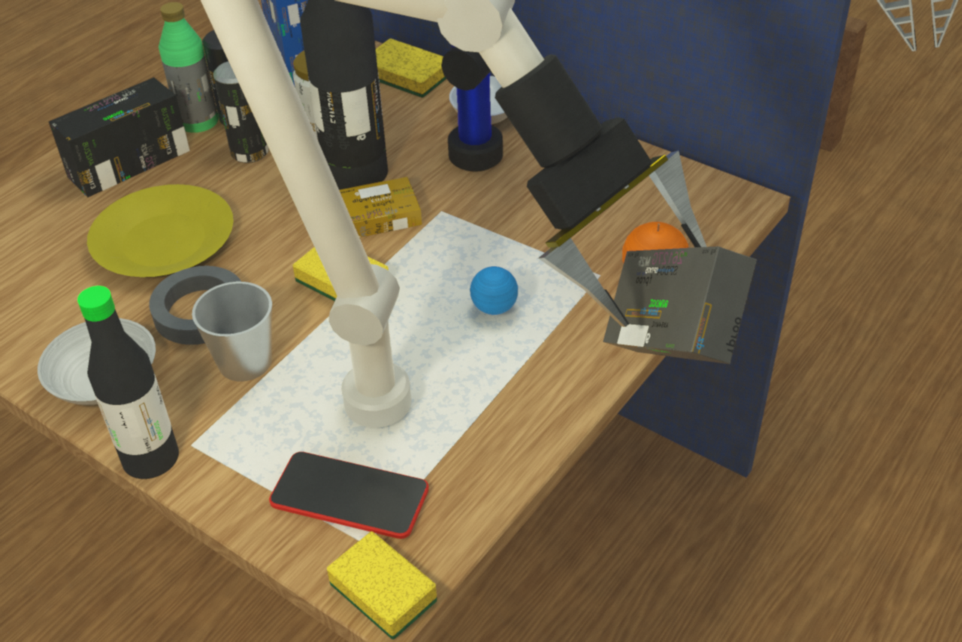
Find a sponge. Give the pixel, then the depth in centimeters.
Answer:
[409, 68], 171.7 centimeters

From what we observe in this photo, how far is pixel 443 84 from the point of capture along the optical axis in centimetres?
173.4

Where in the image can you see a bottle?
(126, 390)

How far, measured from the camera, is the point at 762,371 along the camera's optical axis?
1.784 m

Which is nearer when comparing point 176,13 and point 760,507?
point 176,13

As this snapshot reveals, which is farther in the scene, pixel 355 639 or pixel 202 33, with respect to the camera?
pixel 202 33

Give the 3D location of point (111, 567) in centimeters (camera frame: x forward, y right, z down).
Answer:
(186.4, -58.9, 39.2)

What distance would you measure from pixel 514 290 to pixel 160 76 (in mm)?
1855

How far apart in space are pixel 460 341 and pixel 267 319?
8.82 inches

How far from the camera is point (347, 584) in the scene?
42.66 inches

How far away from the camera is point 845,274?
231.1 cm

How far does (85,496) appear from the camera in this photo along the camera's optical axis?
196.8 centimetres

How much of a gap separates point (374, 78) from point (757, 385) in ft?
2.529

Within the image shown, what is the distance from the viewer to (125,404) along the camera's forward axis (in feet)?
3.727

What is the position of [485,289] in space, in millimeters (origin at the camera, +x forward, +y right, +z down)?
(1338, 5, -36)

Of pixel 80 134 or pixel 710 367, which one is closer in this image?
pixel 80 134

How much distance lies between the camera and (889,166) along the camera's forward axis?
2.557 meters

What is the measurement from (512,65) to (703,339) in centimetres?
28.2

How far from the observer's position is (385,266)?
1401 mm
